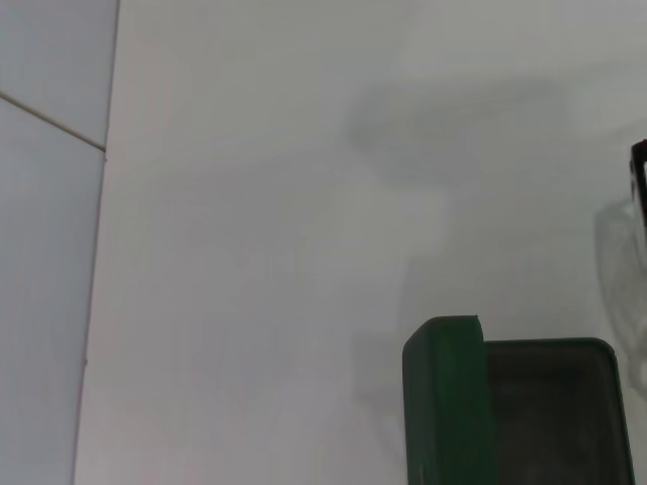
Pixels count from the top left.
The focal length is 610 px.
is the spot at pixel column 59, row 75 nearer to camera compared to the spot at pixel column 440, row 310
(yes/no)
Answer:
no
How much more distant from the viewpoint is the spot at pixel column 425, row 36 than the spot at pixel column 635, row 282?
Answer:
0.079 m
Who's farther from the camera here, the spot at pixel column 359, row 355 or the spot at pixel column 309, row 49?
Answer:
the spot at pixel column 309, row 49
